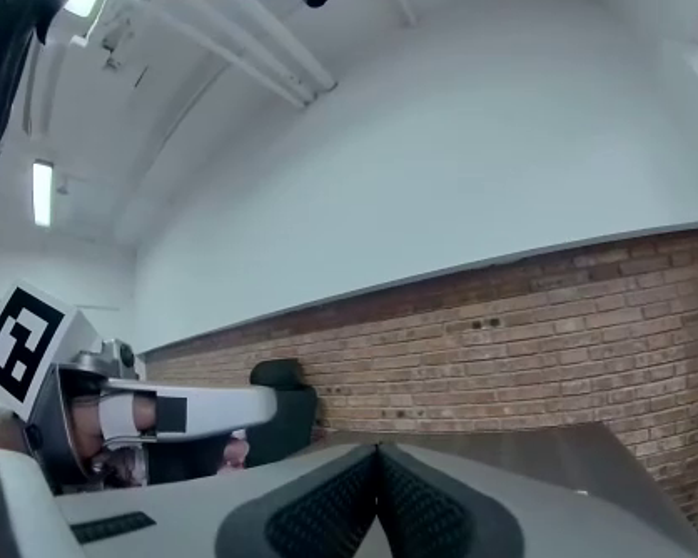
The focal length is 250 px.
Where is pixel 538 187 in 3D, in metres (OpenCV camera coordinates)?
(0.644, -0.341, 0.733)

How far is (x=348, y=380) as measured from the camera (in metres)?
1.168

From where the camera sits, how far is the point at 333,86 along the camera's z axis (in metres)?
1.432

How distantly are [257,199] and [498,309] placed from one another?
150.0 centimetres

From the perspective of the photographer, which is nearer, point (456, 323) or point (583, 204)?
point (583, 204)

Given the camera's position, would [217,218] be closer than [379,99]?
No

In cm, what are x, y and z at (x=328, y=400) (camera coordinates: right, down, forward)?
(-11.8, 62.0, 121.3)

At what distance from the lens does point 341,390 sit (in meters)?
1.180

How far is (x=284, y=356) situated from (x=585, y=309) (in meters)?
1.484

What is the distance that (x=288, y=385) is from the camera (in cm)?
124.8

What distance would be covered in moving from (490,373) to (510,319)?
219 millimetres

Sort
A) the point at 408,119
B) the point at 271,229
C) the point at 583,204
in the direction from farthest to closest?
the point at 271,229
the point at 408,119
the point at 583,204

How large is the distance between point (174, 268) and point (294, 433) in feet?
6.768

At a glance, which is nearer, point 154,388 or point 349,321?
point 154,388

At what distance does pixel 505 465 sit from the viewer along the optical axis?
512 millimetres

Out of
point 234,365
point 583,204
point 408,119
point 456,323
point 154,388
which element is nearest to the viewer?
point 154,388

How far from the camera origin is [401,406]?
99.1 cm

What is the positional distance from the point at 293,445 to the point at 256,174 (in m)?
1.657

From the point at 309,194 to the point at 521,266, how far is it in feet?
3.481

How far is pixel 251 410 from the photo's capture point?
139mm

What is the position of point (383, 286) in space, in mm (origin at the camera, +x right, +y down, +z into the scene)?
(140, 30, 1038)

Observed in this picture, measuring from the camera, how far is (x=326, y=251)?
3.932 ft

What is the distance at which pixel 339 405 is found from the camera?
1.169m
